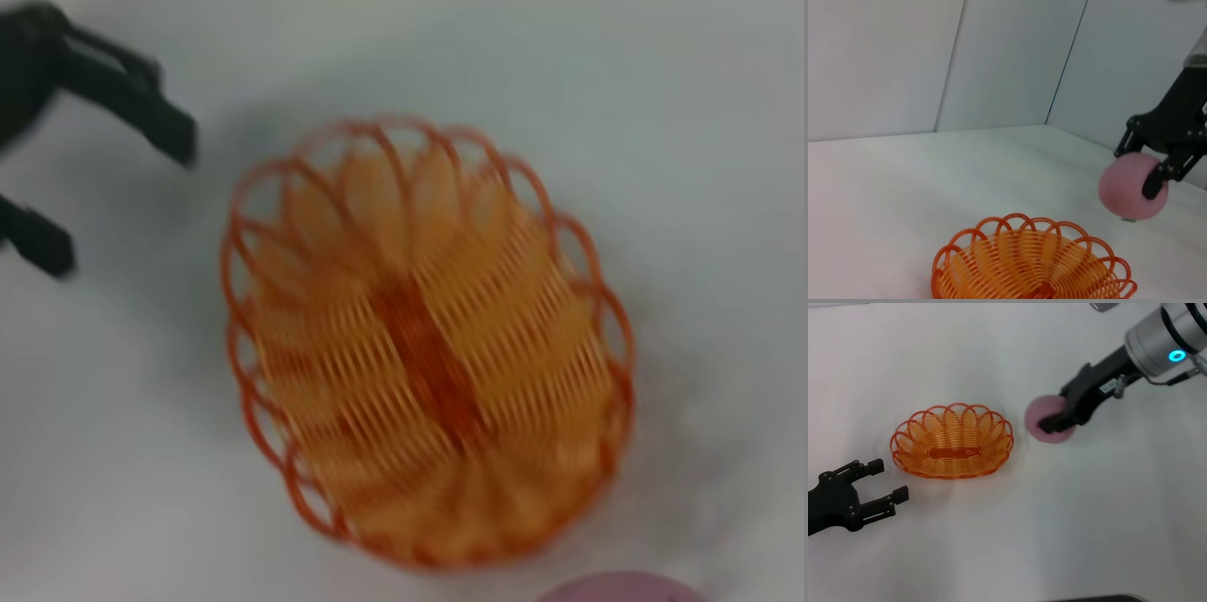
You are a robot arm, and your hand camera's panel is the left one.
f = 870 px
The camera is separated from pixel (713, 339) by 12 inches.
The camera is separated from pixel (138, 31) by 18 inches.
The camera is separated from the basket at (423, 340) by 13 inches.
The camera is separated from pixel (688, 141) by 14 inches.
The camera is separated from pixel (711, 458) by 11 inches.
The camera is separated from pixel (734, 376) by 12 inches.
